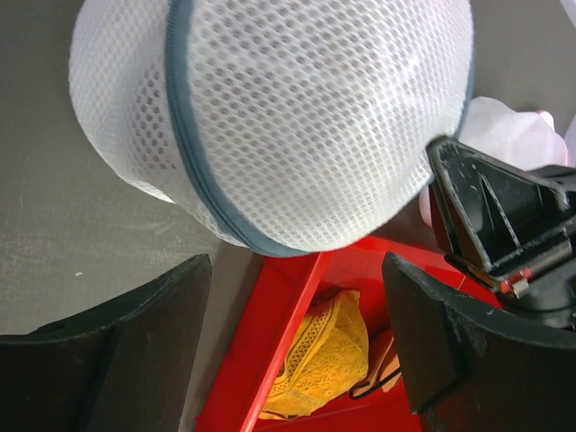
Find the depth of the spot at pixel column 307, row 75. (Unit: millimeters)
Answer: Approx. 134 millimeters
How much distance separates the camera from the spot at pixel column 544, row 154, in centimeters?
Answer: Approx. 36.6 centimeters
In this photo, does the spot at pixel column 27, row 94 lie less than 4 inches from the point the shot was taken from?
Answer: No
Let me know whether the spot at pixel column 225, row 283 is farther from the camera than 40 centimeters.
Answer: No
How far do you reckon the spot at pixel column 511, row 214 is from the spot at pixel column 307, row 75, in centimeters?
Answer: Approx. 15.8 centimeters
